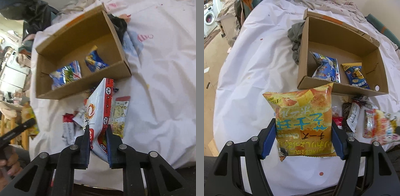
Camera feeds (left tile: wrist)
Is the camera closer to the loose packets located at column 119, row 114 than to the white snack bag located at column 100, row 111?
=> No
What's the depth to point column 165, row 144? Roughly is fine. Answer in a sentence.
=> The camera sees point column 165, row 144 at a depth of 15 cm.
For my depth test, please say which of point column 54, row 49 and point column 95, row 16 is the farther object. Answer in a sentence.
=> For point column 54, row 49 versus point column 95, row 16, the deeper object is point column 54, row 49.
